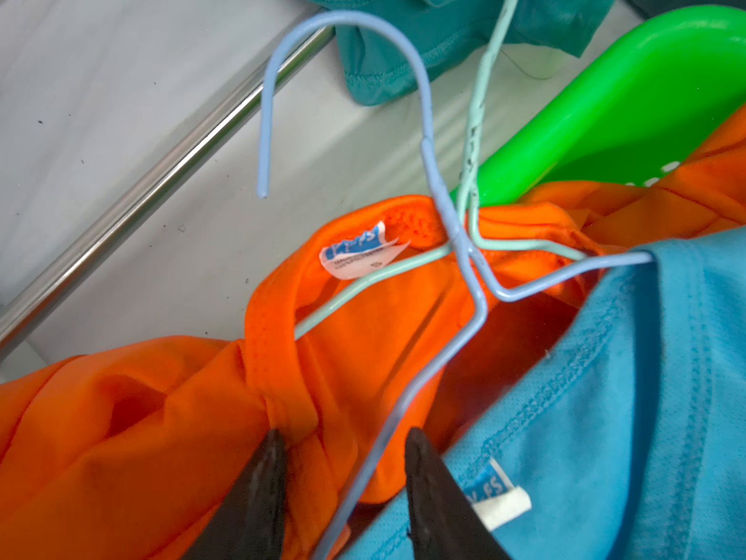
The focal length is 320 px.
The up/down move of the end effector in its own frame that lines it up with the green basket at (634, 115) is 0.079 m up.
Centering the tool tip on the green basket at (634, 115) calls for a sideways translation of 0.130 m to the right.
Weighing the light blue t-shirt at (650, 435) against the orange t-shirt at (78, 449), the one closer to the hand is the orange t-shirt.
